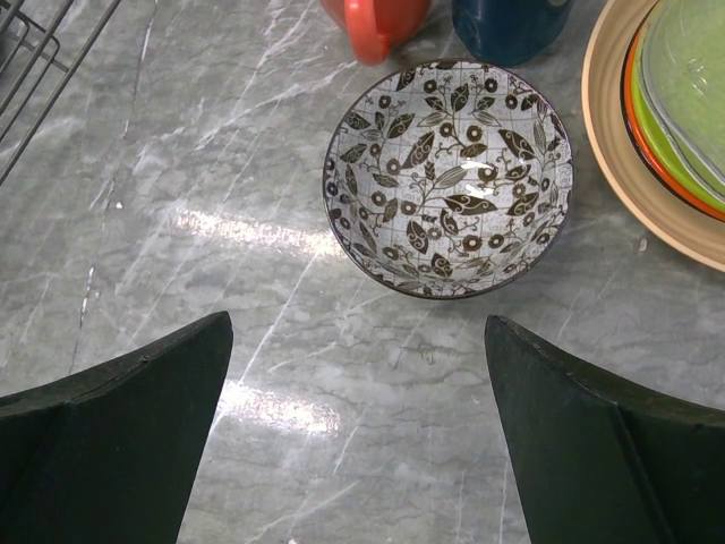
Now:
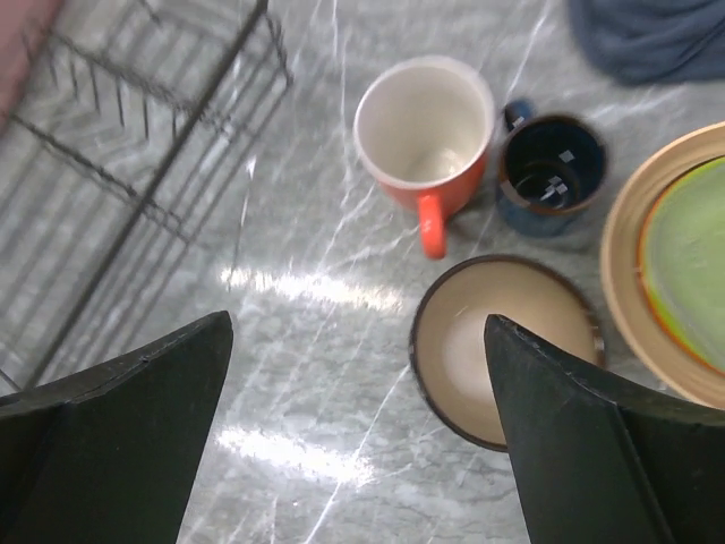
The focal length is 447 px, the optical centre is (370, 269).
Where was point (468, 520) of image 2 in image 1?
[401, 407]
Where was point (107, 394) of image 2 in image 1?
on the gripper
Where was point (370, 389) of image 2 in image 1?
[291, 254]
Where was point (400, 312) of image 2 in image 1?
hidden
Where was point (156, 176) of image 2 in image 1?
out of view
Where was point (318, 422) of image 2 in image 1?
[227, 294]
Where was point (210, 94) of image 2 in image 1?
out of view
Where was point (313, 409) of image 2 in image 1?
[220, 279]
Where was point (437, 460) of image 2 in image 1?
[367, 337]
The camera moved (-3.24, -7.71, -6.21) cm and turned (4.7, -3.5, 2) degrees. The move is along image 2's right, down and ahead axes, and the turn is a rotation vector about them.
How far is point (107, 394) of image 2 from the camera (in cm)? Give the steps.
In image 1: it moves with the camera, so can't triangulate
Depth ≈ 8.2 cm
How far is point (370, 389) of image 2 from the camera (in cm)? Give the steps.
In image 1: (291, 254)
Lens distortion: small
Corrected for the turn = (291, 254) rotated by (-4.7, 3.5, -2) degrees = (319, 293)
Shift in y = 293 - 389 = -96 px
Pixels from centre = 293 - 269 = 24 px
Depth = (focal length * move down - pixels from centre * move ahead) / shift = (447 * (-7.71) - 24 * (-6.21)) / (-96) = (-3446.37 - (-149.04)) / (-96) = -3297.33 / (-96) = 34.3 cm
